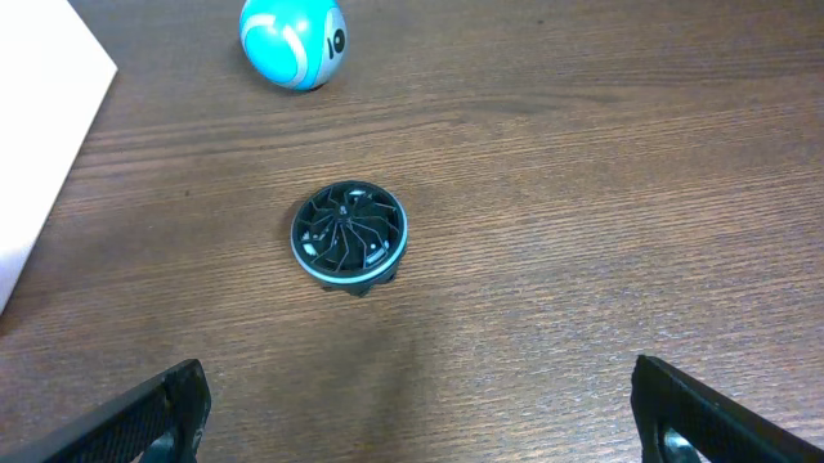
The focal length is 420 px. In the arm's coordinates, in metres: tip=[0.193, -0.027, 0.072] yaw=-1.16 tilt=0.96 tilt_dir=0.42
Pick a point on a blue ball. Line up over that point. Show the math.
Blue ball: at (292, 30)
Spot straight below the gripper: (412, 423)
Gap right in the picture ≈ -0.063 m
Gap up in the picture ≈ 0.183 m
Picture right, in the arm's axes = (cos(yaw), sin(yaw)) = (cos(-1.16), sin(-1.16)) = (0.399, -0.917)
Picture up, in the arm's axes = (-sin(yaw), cos(yaw)) = (0.917, 0.399)
Move = gap right × picture right + gap up × picture up = -0.063 × (0.399, -0.917) + 0.183 × (0.917, 0.399) = (0.143, 0.131) m
New position = tip + move = (0.193, -0.027) + (0.143, 0.131) = (0.336, 0.104) m
Distance to move = √(0.143² + 0.131²) = 0.194 m
Lined up before moving (within 0.02 m)? 0.194 ≥ 0.02, so no
